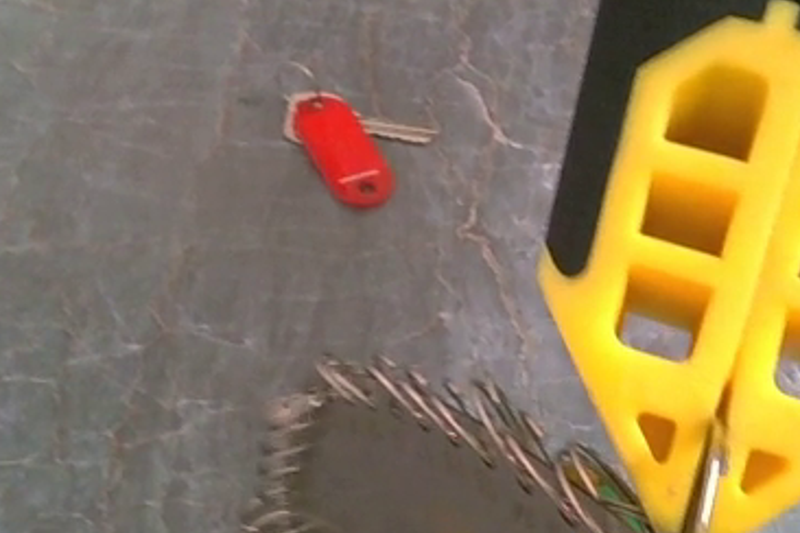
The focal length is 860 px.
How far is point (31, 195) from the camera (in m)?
0.263
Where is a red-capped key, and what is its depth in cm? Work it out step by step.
Location: (324, 127)
Edges: (315, 167), (364, 127)
Size in the image = √((364 - 315)² + (167 - 127)²) = 63 px
True size ≈ 2.3 cm
Depth = focal length × true size / size in the image = 860 × 2.3 / 63 = 31.4 cm
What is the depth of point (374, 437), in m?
0.143
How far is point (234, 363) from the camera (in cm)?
24.6
